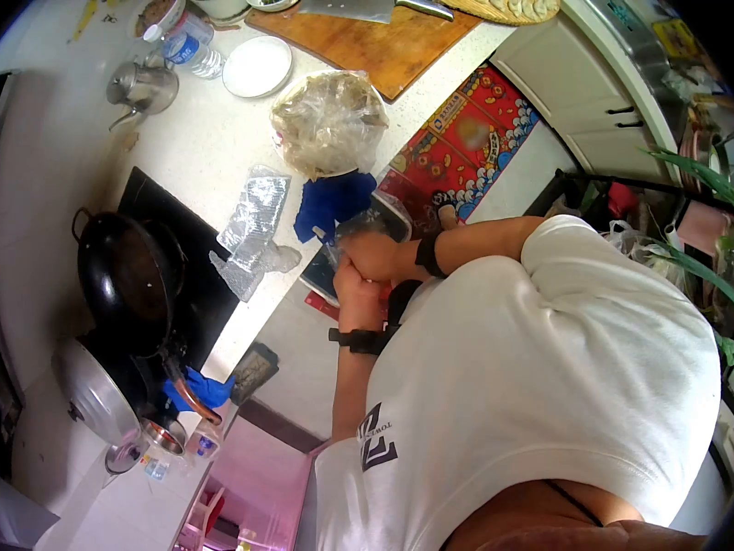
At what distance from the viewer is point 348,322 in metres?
0.439

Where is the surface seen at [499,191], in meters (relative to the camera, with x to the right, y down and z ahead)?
(0.670, -0.427, 1.267)

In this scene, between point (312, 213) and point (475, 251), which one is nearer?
point (475, 251)

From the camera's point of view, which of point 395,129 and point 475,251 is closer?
point 475,251

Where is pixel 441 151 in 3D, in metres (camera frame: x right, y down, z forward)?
(0.353, -0.581, 1.198)

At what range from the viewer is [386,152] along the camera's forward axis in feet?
1.613

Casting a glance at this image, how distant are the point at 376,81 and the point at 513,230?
1.168 ft

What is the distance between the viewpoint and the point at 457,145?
119.6 centimetres

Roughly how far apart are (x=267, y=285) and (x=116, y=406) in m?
0.512

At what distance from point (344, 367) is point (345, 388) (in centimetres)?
3.6

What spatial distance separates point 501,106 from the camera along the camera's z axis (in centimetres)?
111.7

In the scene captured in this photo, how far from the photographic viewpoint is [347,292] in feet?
1.491

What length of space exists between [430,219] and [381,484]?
1.219m

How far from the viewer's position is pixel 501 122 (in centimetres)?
113.9

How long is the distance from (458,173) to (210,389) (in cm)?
132.8

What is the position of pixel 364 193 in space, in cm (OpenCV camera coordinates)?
(-0.4, -15.3, 51.5)

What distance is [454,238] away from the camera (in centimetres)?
36.5

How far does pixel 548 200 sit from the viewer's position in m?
1.210

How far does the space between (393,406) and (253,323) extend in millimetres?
479

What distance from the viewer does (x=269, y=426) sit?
2.104 m
